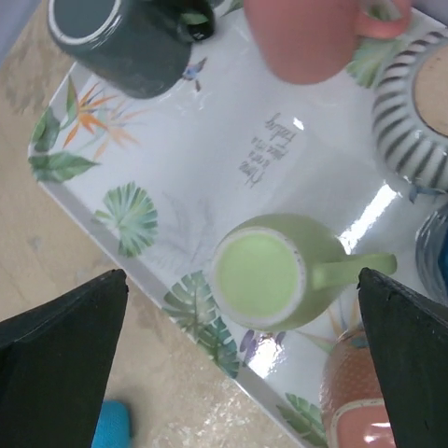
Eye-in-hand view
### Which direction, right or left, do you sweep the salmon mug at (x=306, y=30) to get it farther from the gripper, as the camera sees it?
Right.

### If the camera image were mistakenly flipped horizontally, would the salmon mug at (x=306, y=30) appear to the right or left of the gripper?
Left.

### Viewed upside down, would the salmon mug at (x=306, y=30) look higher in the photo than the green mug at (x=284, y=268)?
No.

